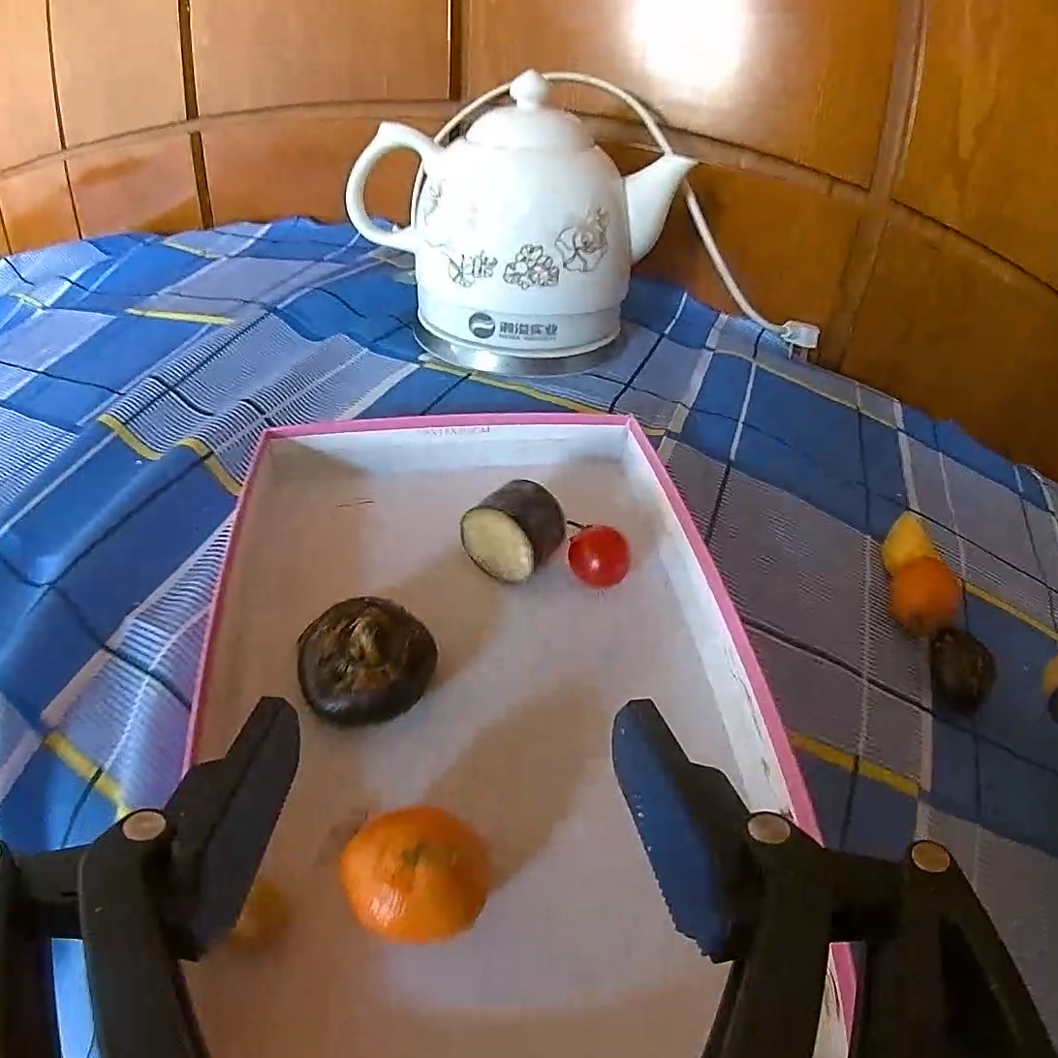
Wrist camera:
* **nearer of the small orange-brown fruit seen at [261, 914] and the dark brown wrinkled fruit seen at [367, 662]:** small orange-brown fruit
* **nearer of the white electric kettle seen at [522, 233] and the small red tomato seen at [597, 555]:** small red tomato
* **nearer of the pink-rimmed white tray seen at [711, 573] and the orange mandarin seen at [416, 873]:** orange mandarin
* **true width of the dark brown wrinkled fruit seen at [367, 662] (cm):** 4.8
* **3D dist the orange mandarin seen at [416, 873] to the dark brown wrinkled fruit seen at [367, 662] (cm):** 7.6
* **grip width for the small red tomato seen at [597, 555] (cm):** 2.6
